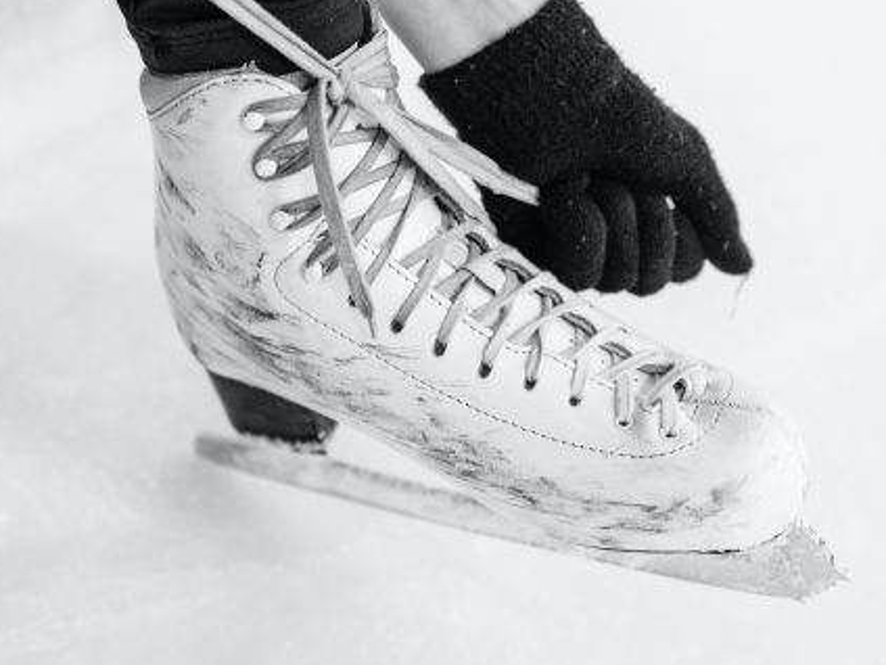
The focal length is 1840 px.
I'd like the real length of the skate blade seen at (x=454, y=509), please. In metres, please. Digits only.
0.286
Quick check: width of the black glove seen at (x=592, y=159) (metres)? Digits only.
0.088
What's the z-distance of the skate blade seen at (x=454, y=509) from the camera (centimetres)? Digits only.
80.7
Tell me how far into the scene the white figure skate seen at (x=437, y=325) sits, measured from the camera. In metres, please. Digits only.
0.731
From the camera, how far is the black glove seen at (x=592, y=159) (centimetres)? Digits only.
78.7
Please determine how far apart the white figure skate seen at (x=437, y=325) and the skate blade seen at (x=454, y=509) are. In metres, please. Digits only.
0.112
